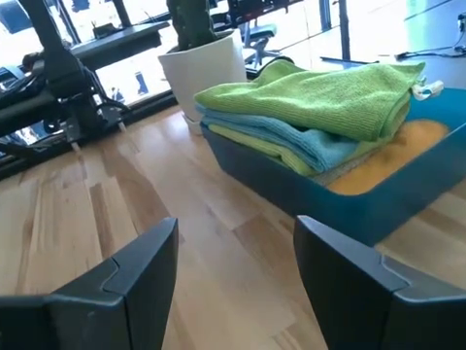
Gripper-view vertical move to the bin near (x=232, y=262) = Down.
